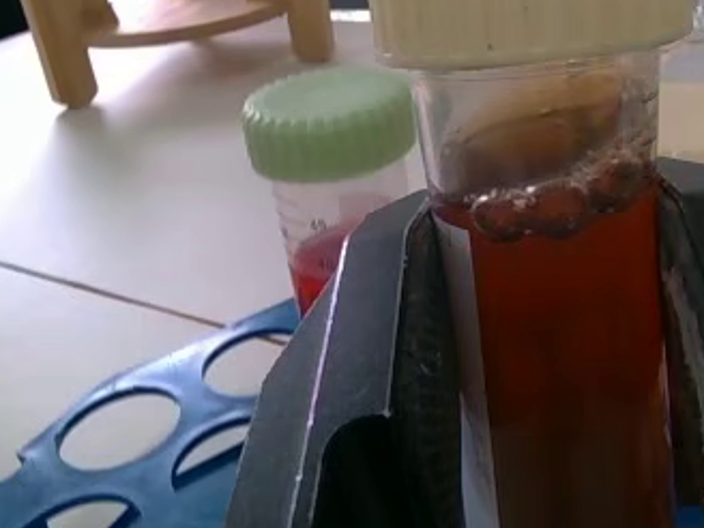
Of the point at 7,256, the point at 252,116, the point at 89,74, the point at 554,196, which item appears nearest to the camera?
the point at 554,196

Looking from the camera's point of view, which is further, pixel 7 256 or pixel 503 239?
pixel 7 256

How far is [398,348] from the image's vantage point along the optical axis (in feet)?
0.23

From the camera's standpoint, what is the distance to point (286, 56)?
0.60m

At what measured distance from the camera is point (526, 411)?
0.09 m

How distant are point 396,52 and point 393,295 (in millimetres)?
22

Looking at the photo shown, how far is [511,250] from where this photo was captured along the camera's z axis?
0.08 metres

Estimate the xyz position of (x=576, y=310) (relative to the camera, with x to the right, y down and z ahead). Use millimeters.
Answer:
(22, 4, 81)

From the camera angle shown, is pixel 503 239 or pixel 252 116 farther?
pixel 252 116

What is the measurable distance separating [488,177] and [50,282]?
1.000ft

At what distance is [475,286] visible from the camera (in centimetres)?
8.3

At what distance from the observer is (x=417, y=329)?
7.8 centimetres

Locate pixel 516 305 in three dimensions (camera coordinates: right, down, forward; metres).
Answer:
(0.016, 0.004, 0.082)

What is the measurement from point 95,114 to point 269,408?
0.50 meters

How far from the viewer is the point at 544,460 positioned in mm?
89

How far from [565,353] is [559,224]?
0.01m

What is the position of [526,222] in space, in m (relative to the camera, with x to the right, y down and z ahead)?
(0.016, -0.004, 0.079)

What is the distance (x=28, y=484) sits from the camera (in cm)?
19.3

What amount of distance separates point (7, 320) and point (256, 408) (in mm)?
283

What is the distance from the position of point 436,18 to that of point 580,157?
0.02 metres

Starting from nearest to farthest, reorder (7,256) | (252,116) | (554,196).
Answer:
(554,196) → (252,116) → (7,256)

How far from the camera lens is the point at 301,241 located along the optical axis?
0.573ft

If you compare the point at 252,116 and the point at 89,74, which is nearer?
the point at 252,116
